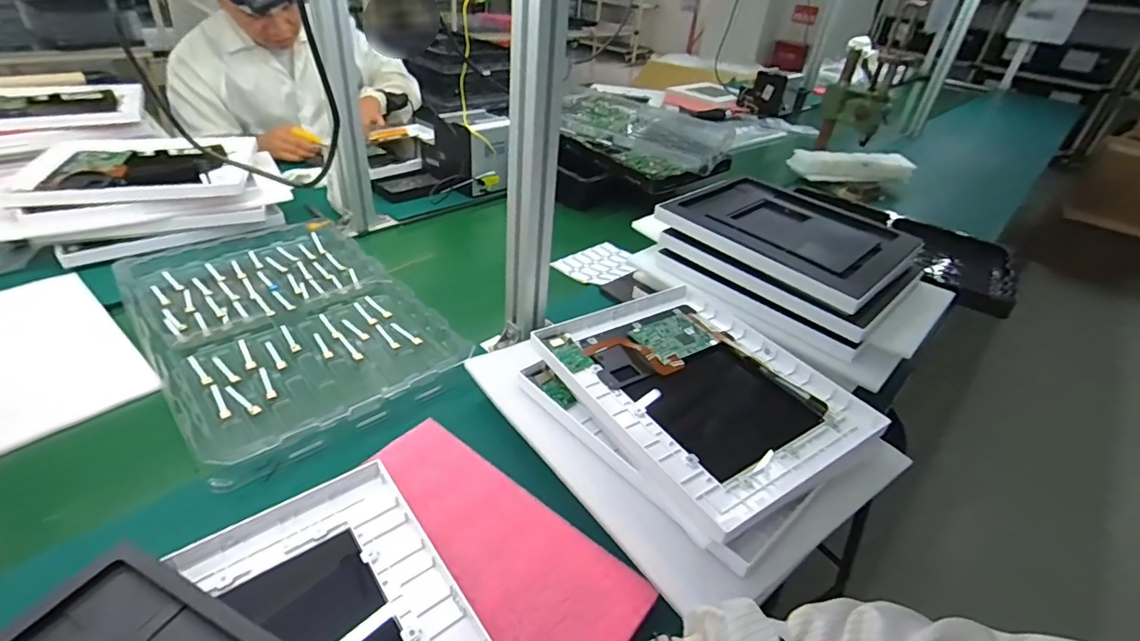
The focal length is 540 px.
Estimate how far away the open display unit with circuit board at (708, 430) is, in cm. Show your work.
Opposite edges: (532, 335), (886, 425)
Real size ≈ 40.9 cm
Apparent size = √((886 - 532)² + (425 - 335)²) = 365 px
Distance = focal length · real size / apparent size = 540 · 40.9 / 365 = 60.5 cm
